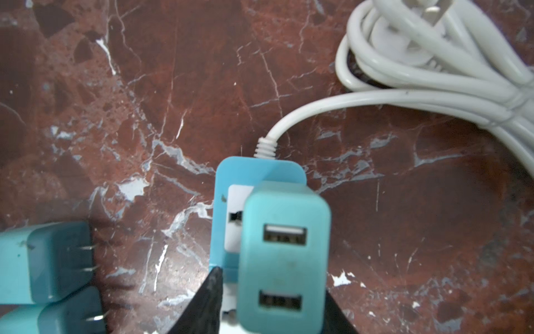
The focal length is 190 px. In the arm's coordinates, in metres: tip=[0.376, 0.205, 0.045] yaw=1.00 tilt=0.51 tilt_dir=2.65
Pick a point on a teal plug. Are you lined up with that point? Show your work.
Teal plug: pixel (285, 254)
Where the gripper would land: (263, 248)
Error right in the image ≈ 0.008 m
Error up in the image ≈ 0.026 m (as if seen from straight overhead; perspective puts the point's pixel below the landing spot)
Image right, in the arm's axes = (cos(yaw), sin(yaw)) = (cos(1.00), sin(1.00)) = (0.540, 0.841)
Image up, in the arm's axes = (-sin(yaw), cos(yaw)) = (-0.841, 0.540)
Move = error right × image right + error up × image up = 0.008 × (0.540, 0.841) + 0.026 × (-0.841, 0.540) = (-0.018, 0.021) m
New position = tip + move = (0.376, 0.205) + (-0.018, 0.021) = (0.358, 0.226) m
Distance to move = √((-0.018)² + 0.021²) = 0.028 m
Lined up (within 0.02 m)? 0.028 ≥ 0.02, so no
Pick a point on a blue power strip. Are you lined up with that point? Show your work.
Blue power strip: pixel (231, 179)
Where the gripper would land: (263, 248)
Error right in the image ≈ -0.017 m
Error up in the image ≈ 0.045 m
Image right, in the arm's axes = (cos(yaw), sin(yaw)) = (cos(1.00), sin(1.00)) = (0.540, 0.841)
Image up, in the arm's axes = (-sin(yaw), cos(yaw)) = (-0.841, 0.540)
Move = error right × image right + error up × image up = -0.017 × (0.540, 0.841) + 0.045 × (-0.841, 0.540) = (-0.047, 0.010) m
New position = tip + move = (0.376, 0.205) + (-0.047, 0.010) = (0.329, 0.215) m
Distance to move = √((-0.047)² + 0.010²) = 0.048 m
Lined up (within 0.02 m)? 0.048 ≥ 0.02, so no
